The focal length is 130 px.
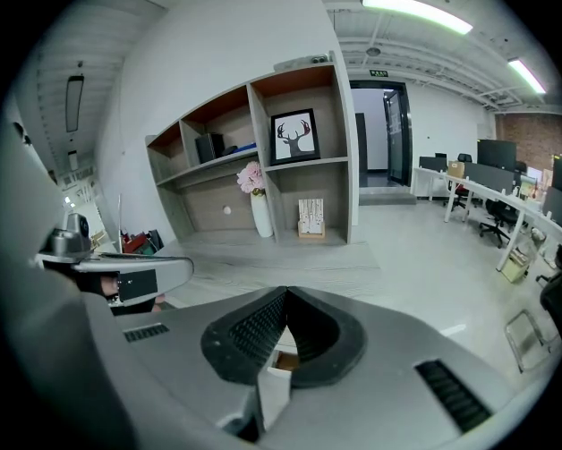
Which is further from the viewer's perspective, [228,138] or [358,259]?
[228,138]

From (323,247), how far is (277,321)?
1.238 feet

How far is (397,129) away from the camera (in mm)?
2090

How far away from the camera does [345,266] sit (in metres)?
0.343

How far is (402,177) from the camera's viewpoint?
8.062 ft

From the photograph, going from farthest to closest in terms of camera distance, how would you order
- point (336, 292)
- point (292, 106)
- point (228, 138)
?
1. point (228, 138)
2. point (292, 106)
3. point (336, 292)

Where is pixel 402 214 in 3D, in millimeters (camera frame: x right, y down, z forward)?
(2157, -176, 1915)

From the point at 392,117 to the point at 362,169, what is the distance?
1542 mm

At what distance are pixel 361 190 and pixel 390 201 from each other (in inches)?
27.08

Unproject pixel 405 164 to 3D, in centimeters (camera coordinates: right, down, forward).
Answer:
(284.4, -137.6, 223.9)

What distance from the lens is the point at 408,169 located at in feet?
7.251

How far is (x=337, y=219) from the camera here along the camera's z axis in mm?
524

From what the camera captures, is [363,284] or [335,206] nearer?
[363,284]

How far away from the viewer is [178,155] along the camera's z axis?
577 millimetres

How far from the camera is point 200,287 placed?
35.2 centimetres

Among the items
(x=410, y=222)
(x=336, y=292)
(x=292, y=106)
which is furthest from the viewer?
(x=410, y=222)

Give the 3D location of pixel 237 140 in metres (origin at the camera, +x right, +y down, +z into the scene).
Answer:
(-0.181, -0.348, 0.489)

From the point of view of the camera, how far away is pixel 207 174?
0.572 metres

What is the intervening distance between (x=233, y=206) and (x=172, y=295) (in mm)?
449

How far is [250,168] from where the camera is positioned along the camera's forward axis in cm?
43.6

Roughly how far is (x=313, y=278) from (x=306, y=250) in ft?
0.396

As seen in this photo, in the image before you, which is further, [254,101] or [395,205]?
[395,205]

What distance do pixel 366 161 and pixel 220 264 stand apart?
146.96 inches
